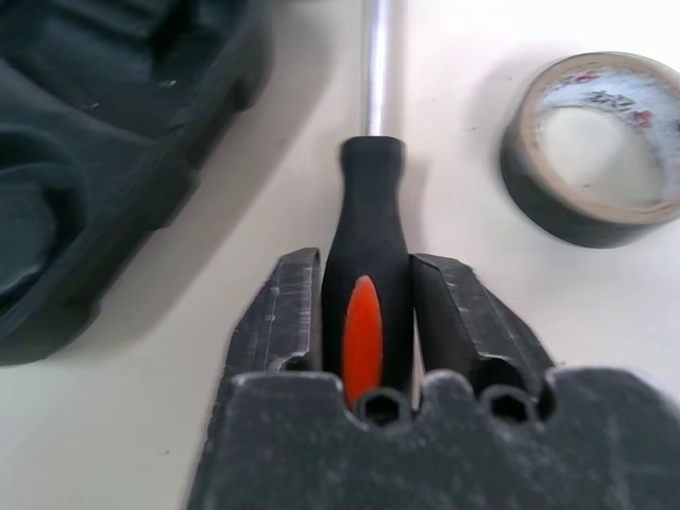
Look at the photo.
Who's closer to the camera, the screwdriver at (367, 255) or the tape roll at (595, 149)?
A) the tape roll B) the screwdriver
B) the screwdriver
Depth-wise, the spot at (329, 47) or the spot at (485, 383): which comes first?
A) the spot at (485, 383) B) the spot at (329, 47)
A) the spot at (485, 383)
What's the depth to the spot at (106, 125)?
A) 116 mm B) 59 mm C) 227 mm D) 446 mm
A) 116 mm
Now find how far the spot at (458, 302) is from the screwdriver at (367, 255).
A) 27 mm B) 47 mm C) 16 mm
A) 27 mm
Tell which is farther away: the spot at (458, 302) or the spot at (52, 180).
A) the spot at (52, 180) B) the spot at (458, 302)
A) the spot at (52, 180)
